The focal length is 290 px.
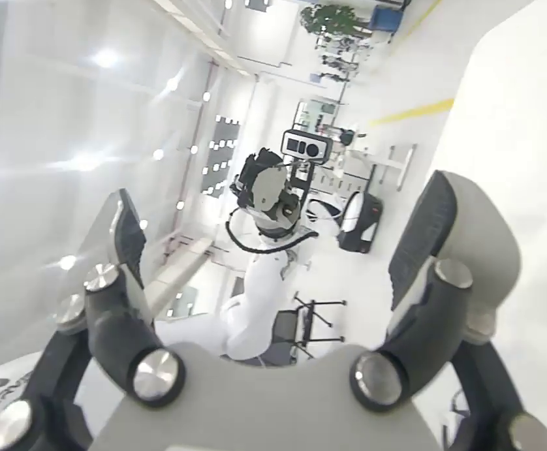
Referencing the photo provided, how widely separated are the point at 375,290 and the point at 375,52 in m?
4.76

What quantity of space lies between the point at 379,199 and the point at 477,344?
339.4 cm

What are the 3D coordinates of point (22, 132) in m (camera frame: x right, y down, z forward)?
(-3.823, -1.439, 4.177)

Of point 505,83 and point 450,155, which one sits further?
point 450,155

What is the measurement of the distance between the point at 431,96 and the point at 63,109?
5.46 metres

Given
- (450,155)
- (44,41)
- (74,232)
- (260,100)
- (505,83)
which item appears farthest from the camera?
(260,100)

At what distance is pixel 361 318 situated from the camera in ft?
9.81

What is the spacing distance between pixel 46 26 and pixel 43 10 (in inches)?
8.76

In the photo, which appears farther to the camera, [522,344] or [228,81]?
[228,81]

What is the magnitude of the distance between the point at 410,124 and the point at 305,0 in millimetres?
3478

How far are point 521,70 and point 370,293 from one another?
2.66 metres

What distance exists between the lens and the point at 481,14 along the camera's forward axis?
194.8cm

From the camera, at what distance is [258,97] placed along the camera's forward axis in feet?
23.71

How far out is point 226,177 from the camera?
8.08 meters

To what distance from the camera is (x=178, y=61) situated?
6.40 meters

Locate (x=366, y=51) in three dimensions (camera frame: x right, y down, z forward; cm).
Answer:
(192.6, -358.6, 541.1)

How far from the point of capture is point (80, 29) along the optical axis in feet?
14.15

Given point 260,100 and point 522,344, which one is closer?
point 522,344

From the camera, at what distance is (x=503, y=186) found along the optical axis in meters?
0.46

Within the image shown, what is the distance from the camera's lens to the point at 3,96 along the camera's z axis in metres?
3.79

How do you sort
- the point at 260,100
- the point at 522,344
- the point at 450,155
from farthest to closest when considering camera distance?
the point at 260,100
the point at 450,155
the point at 522,344

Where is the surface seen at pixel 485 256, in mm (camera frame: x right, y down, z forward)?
(53, 7, 75)

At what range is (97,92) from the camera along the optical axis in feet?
16.35
